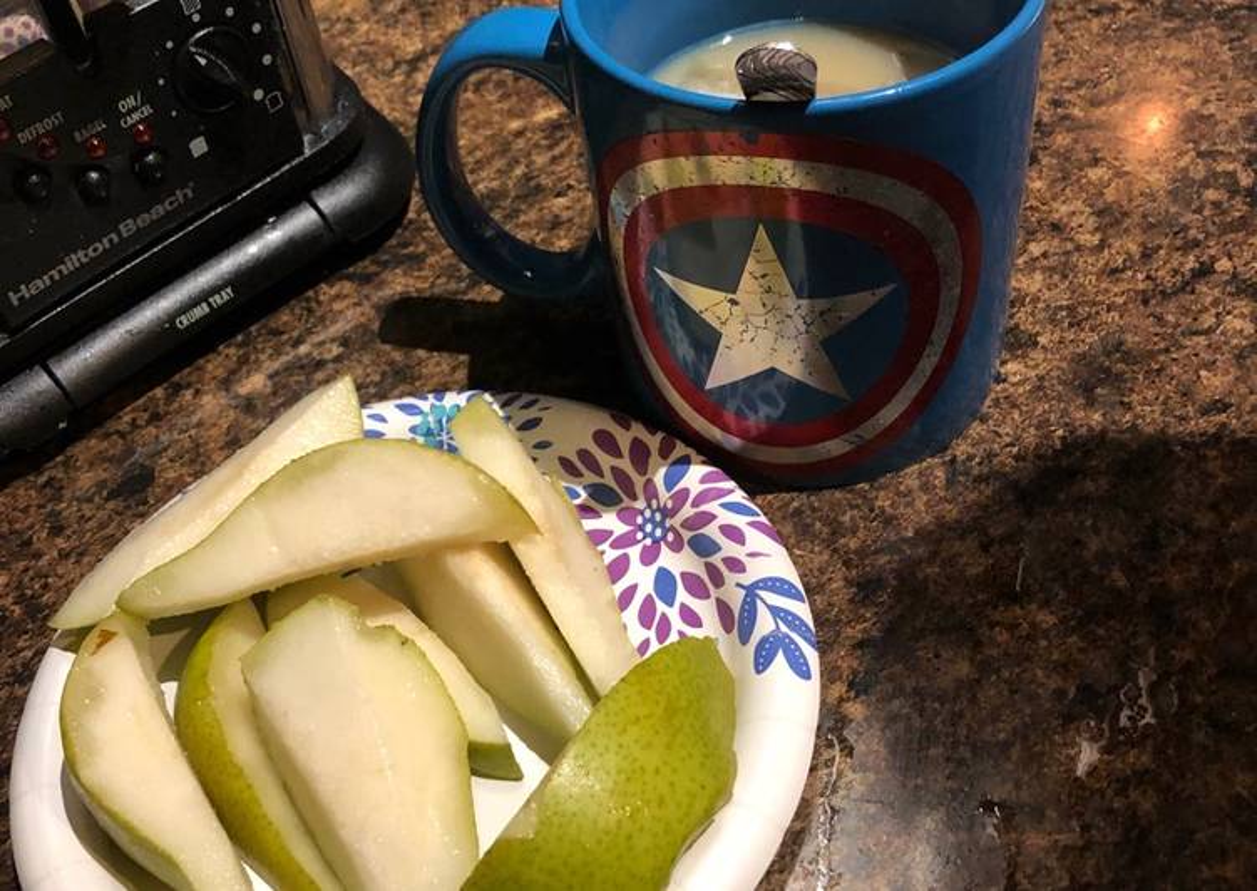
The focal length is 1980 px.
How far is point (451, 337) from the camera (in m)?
0.52
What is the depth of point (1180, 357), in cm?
47.3
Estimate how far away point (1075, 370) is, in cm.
47.6
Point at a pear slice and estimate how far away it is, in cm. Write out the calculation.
Position in the image: (333, 523)
Opposite edges: (123, 593), (491, 479)
Apparent span = sqrt((491 - 123)^2 + (593 - 479)^2) = 385 px
True span: about 8.2 cm
Depth = focal length * true span / apparent span = 1980 * 8.2 / 385 = 42.2 cm
